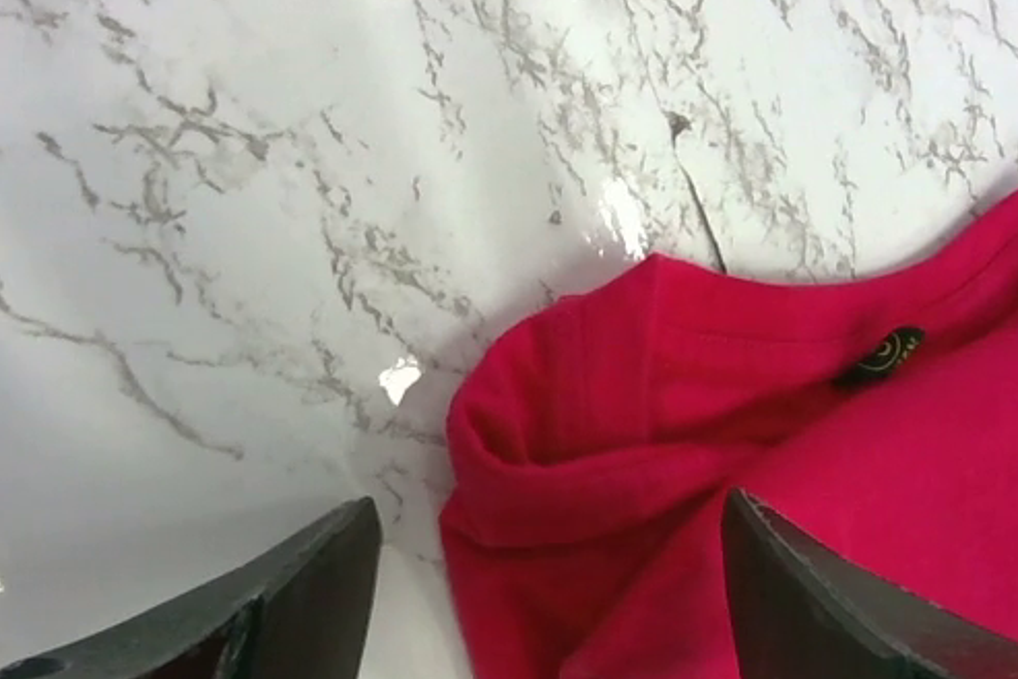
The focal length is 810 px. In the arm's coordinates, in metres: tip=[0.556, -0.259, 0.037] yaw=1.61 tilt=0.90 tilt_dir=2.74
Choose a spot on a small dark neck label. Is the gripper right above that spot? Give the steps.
Small dark neck label: at (886, 353)
Spot straight below the gripper: (542, 514)
Gap right in the picture: about 0.099 m
Gap up in the picture: about 0.028 m
Picture right, in the arm's axes = (cos(yaw), sin(yaw)) = (cos(1.61), sin(1.61)) = (-0.039, 0.999)
Picture up, in the arm's axes = (-sin(yaw), cos(yaw)) = (-0.999, -0.039)
Move = gap right * picture right + gap up * picture up = 0.099 * (-0.039, 0.999) + 0.028 * (-0.999, -0.039) = (-0.032, 0.098) m
Goal = tip + move = (0.556, -0.259) + (-0.032, 0.098) = (0.524, -0.161) m
Length of the move = sqrt((-0.032)^2 + 0.098^2) = 0.103 m
Lined up (within 0.02 m)? 0.103 >= 0.02, so no
